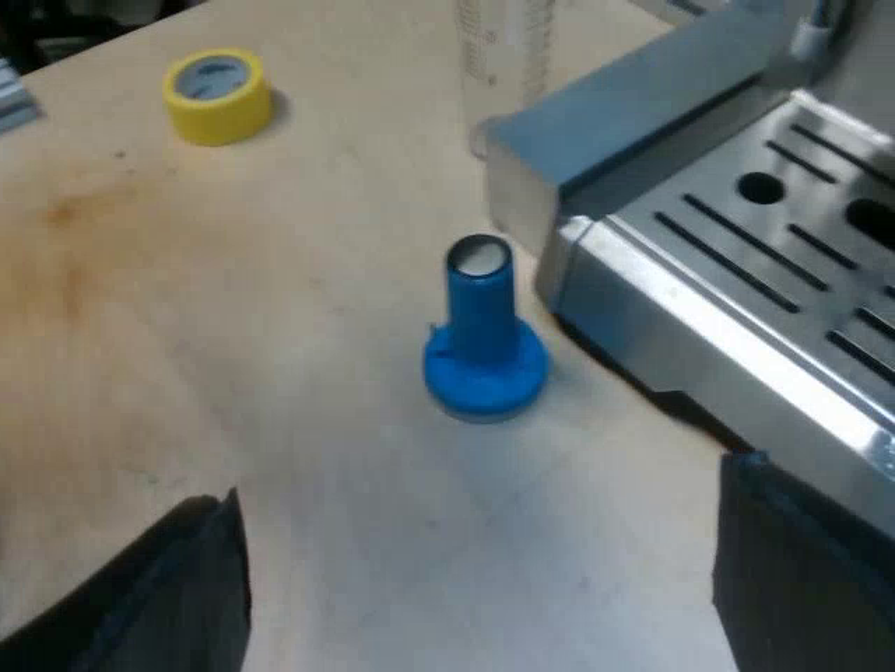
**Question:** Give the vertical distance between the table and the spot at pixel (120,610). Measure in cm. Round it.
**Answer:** It's 21 centimetres up.

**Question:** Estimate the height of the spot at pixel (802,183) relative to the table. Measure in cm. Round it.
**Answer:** It's 6 centimetres up.

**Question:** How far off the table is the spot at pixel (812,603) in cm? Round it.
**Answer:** It's 20 centimetres up.

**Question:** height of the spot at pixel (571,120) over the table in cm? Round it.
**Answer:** It's 5 centimetres up.

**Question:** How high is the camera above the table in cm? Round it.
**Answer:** The camera is at 28 centimetres.

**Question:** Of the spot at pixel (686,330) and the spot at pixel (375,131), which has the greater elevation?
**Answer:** It's the spot at pixel (686,330).

